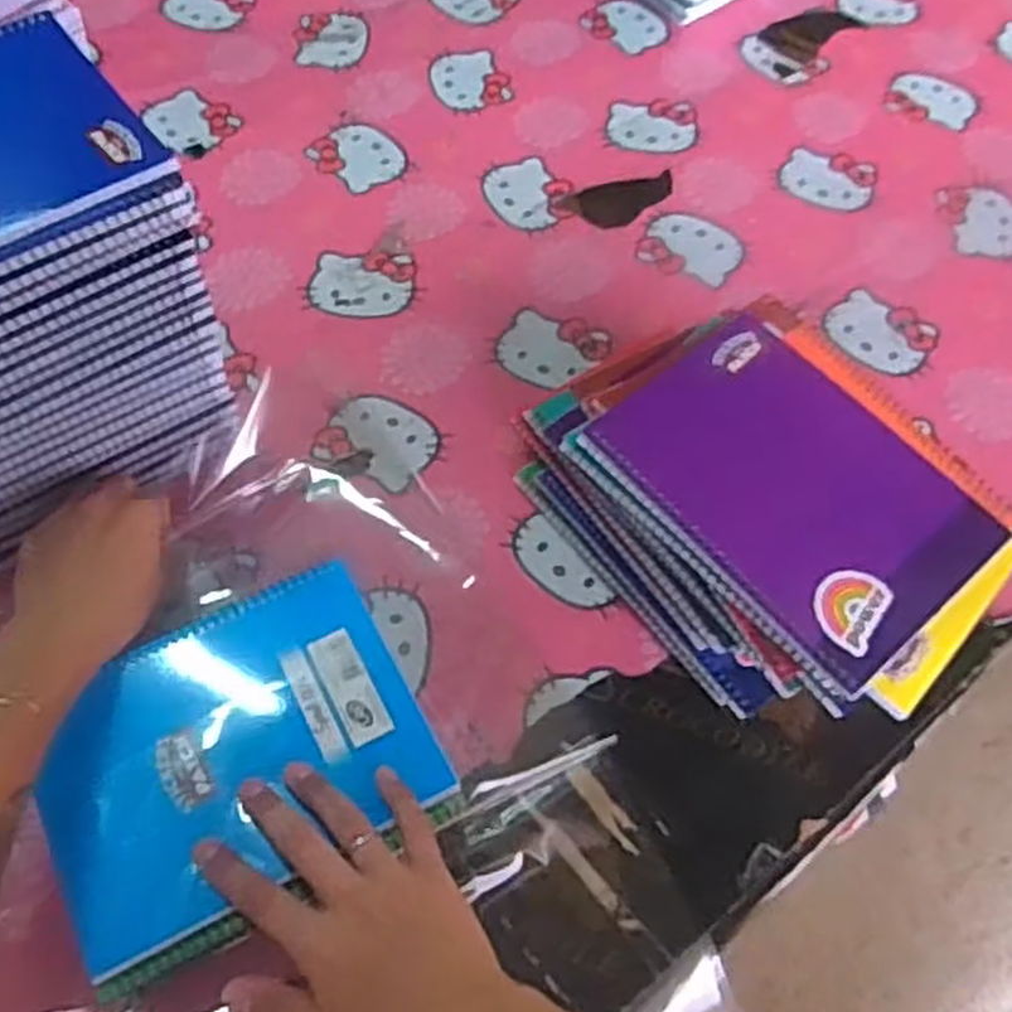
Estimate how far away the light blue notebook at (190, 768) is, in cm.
51.7
